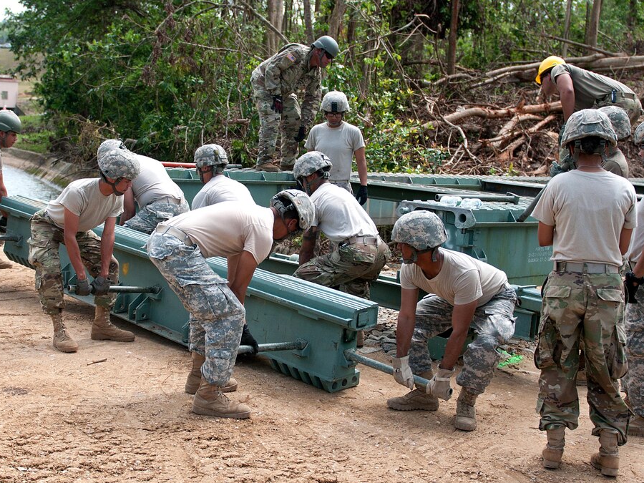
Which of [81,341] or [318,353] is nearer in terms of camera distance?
[318,353]

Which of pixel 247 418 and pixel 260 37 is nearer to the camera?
pixel 247 418

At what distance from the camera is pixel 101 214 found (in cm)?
610

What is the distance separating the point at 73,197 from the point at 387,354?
9.48 ft

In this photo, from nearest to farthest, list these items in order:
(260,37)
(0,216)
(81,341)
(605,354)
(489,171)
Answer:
1. (605,354)
2. (81,341)
3. (0,216)
4. (489,171)
5. (260,37)

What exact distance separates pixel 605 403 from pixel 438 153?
900 centimetres

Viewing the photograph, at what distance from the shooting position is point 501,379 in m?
6.19

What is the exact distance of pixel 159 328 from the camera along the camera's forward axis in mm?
6552

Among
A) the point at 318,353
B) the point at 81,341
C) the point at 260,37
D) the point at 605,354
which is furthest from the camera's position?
the point at 260,37

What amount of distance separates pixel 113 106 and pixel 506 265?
45.4ft

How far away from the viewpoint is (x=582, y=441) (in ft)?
15.7

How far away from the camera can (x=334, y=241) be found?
20.2ft

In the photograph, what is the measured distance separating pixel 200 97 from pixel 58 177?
744cm

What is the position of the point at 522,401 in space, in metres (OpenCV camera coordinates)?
(1.45, 1.15, 5.62)

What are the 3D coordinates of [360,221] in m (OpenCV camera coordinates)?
(0.31, -0.16, 6.24)

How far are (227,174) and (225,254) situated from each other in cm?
441

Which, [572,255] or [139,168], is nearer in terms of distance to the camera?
[572,255]

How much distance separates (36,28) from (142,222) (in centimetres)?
1815

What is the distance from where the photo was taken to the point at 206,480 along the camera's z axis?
12.9ft

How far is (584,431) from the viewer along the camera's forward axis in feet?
16.3

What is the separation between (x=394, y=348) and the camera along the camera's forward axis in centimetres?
687

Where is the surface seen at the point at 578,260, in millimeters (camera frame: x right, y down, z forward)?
(1353, 98, 4127)

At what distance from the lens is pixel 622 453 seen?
4640mm
